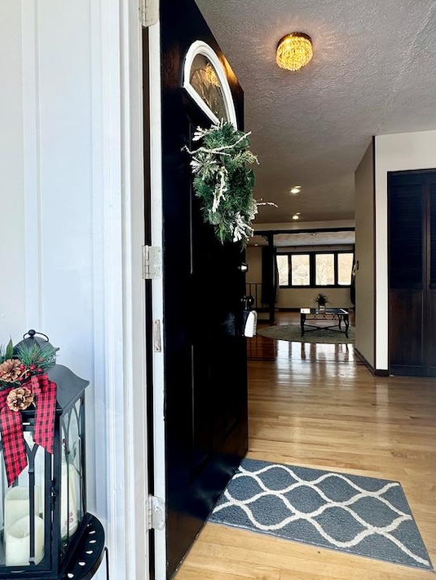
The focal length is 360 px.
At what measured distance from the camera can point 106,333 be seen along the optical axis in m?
1.08

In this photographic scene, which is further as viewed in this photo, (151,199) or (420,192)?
(420,192)

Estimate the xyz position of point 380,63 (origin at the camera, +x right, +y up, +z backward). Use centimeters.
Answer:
(121, 169, -265)

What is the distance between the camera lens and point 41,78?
1.12 metres

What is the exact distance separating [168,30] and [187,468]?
1.65 m

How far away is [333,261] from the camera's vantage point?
12360 mm

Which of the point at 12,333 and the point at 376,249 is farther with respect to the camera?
the point at 376,249

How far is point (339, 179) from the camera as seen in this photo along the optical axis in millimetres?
5785

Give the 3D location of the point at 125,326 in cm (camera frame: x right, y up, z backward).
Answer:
(-28, -11, -108)

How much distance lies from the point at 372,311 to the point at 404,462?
7.81 feet

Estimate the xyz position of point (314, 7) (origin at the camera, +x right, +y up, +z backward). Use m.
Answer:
(0.57, 1.67, -2.10)

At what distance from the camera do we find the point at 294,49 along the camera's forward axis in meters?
2.37

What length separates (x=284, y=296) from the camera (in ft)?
41.8

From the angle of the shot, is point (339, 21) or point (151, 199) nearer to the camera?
point (151, 199)

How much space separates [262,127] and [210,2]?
1839mm

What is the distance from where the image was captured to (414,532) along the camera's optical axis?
1582 mm

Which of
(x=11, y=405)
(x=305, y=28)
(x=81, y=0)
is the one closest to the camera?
(x=11, y=405)

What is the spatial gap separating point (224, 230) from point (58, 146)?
0.74 meters

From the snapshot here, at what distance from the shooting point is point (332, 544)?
1.51 m

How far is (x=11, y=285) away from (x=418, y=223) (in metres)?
4.22

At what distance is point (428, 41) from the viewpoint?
240cm

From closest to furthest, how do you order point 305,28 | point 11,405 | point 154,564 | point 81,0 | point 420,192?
point 11,405 < point 81,0 < point 154,564 < point 305,28 < point 420,192

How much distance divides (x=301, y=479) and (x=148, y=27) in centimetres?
221
